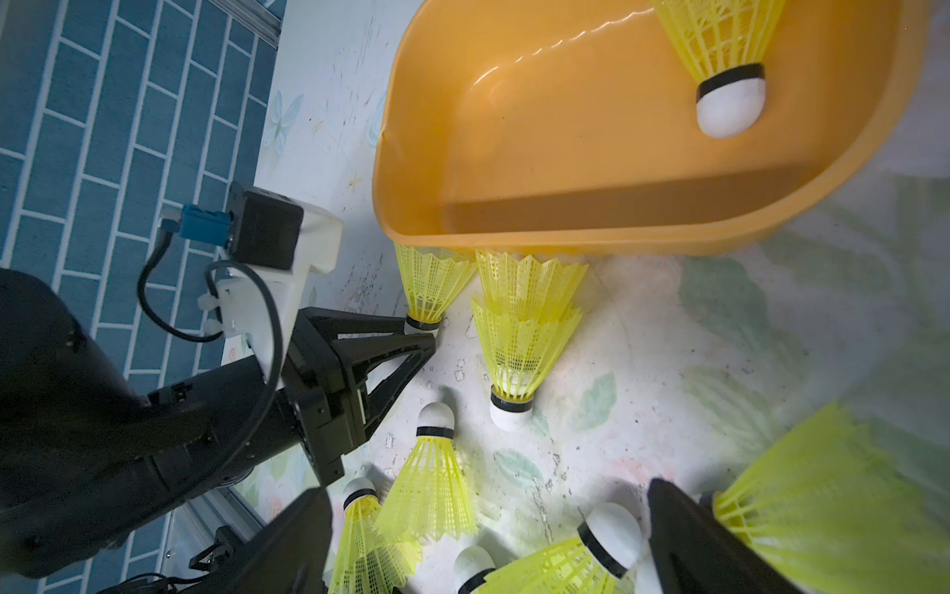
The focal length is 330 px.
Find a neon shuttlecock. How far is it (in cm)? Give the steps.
Location: (374, 566)
Endpoints: (341, 535), (420, 547)
Size in pixels = sqrt((420 - 341)^2 + (547 - 535)^2) = 80 px
Physical size ≈ 5.9 cm
Distance = focal length * physical size / size in pixels = 330 * 5.9 / 80 = 24.3 cm
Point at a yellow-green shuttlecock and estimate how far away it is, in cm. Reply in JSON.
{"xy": [823, 508], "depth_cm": 12.0}
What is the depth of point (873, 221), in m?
0.14
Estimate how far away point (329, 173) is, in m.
0.41
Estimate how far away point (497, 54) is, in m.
0.25
